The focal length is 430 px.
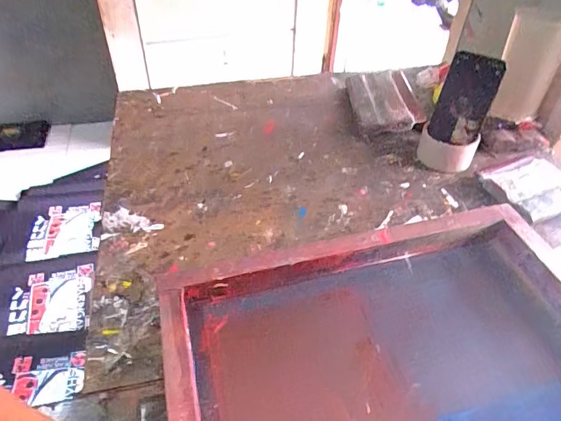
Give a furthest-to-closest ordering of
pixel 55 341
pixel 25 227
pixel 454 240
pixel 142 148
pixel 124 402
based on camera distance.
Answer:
pixel 25 227 > pixel 55 341 > pixel 142 148 > pixel 454 240 > pixel 124 402

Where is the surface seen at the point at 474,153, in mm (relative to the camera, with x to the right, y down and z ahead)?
(303, -89, 664)

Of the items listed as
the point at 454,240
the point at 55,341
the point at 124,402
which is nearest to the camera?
the point at 124,402

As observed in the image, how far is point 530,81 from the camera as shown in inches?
27.51

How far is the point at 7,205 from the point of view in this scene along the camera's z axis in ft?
5.128

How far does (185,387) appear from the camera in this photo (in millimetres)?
377

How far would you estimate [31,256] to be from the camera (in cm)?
136.3

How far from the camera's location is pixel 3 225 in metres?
1.482

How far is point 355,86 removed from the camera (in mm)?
847

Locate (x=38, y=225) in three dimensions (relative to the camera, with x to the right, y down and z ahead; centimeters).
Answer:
(-83.1, 5.2, 146.5)

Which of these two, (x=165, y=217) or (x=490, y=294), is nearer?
(x=490, y=294)

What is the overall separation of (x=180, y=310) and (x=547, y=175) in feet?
1.838

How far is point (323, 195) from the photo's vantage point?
62.1 centimetres

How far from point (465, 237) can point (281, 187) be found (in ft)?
0.859

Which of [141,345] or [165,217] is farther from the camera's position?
[165,217]

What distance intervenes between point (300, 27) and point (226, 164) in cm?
116.2

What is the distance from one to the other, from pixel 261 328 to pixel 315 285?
7.9 centimetres

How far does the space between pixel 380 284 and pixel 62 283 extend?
3.617ft

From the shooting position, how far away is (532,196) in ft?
1.985

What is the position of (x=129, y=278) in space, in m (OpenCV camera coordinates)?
(-0.181, 0.081, 0.512)

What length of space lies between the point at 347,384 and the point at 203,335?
0.156 meters

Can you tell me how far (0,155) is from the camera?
6.314 feet
